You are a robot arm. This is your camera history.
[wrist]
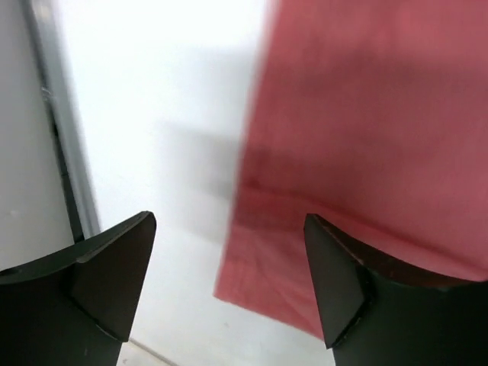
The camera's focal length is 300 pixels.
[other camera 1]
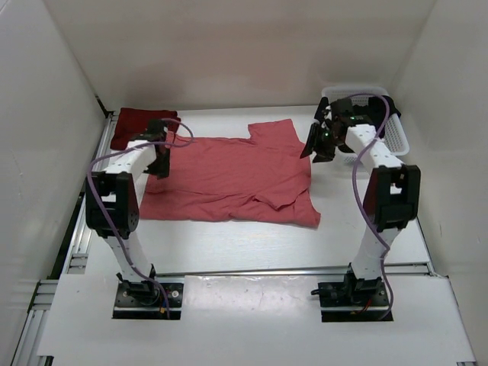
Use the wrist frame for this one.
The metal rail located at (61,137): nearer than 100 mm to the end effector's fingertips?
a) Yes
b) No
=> b
